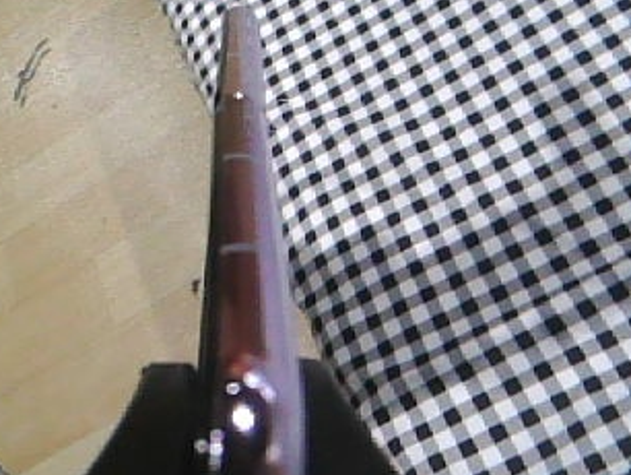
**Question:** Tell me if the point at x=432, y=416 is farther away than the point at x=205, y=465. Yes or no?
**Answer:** Yes

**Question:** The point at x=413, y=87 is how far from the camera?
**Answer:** 743 millimetres

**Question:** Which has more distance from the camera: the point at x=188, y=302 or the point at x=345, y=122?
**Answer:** The point at x=188, y=302

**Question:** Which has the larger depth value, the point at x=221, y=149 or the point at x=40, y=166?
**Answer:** The point at x=40, y=166

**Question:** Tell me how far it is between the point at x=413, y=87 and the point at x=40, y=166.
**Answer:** 996 millimetres

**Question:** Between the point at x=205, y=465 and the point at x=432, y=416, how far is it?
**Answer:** 556 millimetres

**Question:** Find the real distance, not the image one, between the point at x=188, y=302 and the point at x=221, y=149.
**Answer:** 1233 millimetres

